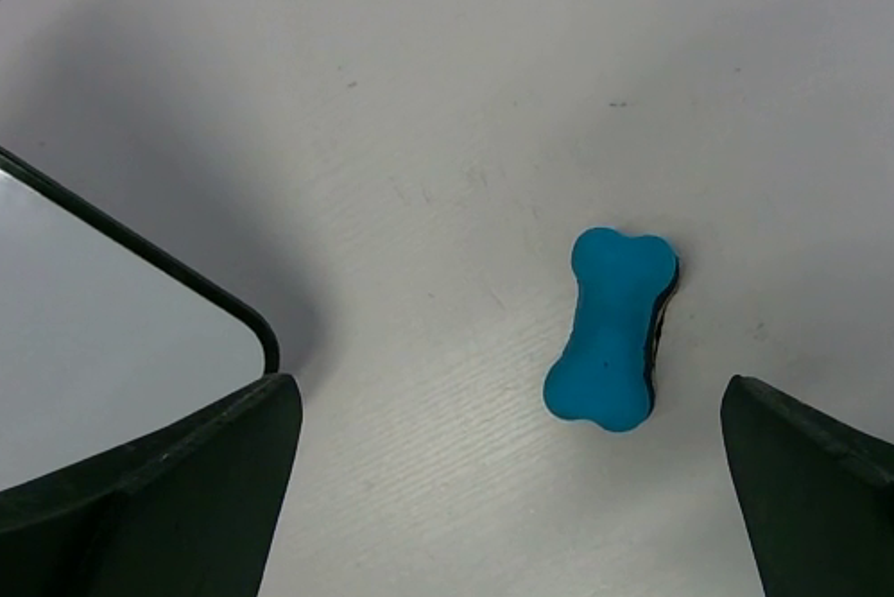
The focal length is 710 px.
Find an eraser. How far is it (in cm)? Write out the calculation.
Position in the image: (613, 327)
Endpoints: (593, 422), (630, 235)
Apparent size = sqrt((630 - 593)^2 + (422 - 235)^2) = 191 px
Real size ≈ 6.8 cm
Distance from the camera = focal length * real size / apparent size = 710 * 6.8 / 191 = 25.3 cm
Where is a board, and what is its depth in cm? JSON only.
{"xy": [67, 312], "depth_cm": 25.8}
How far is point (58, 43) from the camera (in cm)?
35.9
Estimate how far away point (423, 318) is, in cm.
29.3
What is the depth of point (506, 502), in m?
0.277
